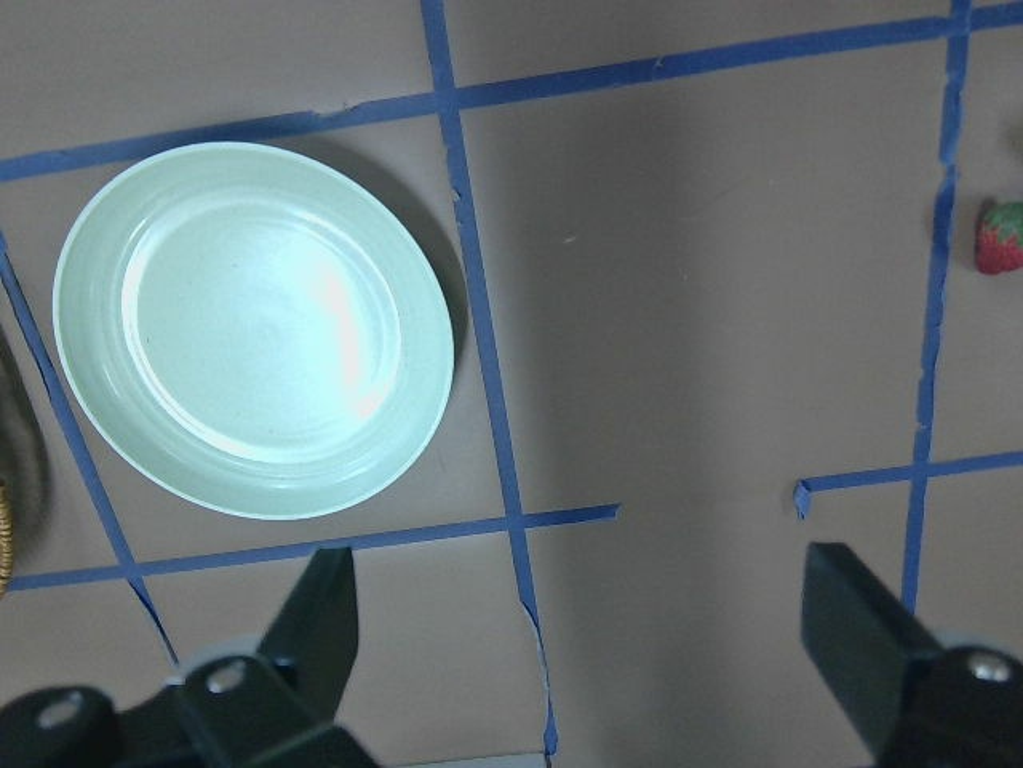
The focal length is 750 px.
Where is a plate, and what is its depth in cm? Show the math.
Pixel: (253, 324)
Edge pixels: (107, 185), (397, 475)
Apparent size = sqrt((397 - 107)^2 + (475 - 185)^2) = 410 px
Real size: about 19.6 cm
Distance = focal length * real size / apparent size = 750 * 19.6 / 410 = 35.9 cm
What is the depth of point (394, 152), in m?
0.36
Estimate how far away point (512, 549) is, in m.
0.45
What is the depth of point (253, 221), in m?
0.36
